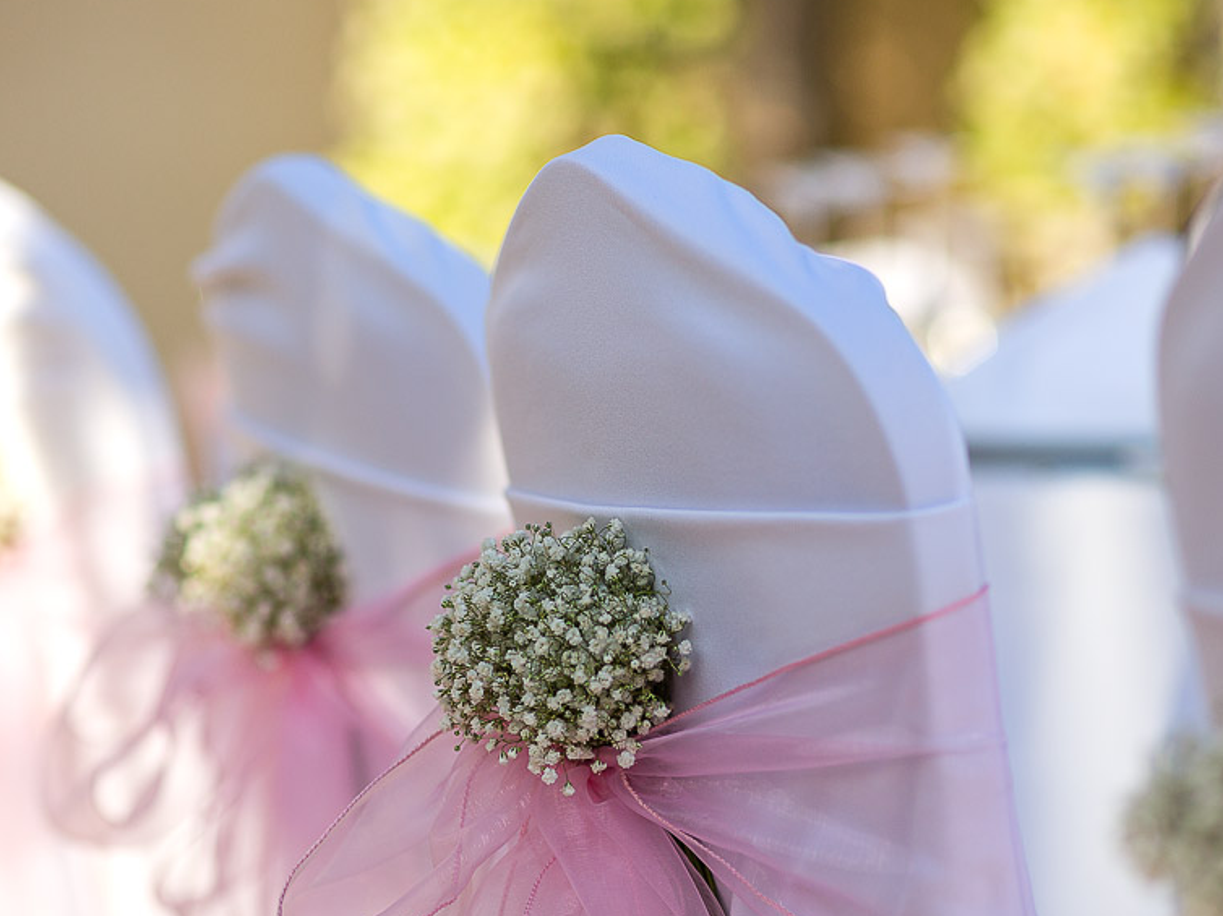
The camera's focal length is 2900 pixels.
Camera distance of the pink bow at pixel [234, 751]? It's 161.0 cm away.
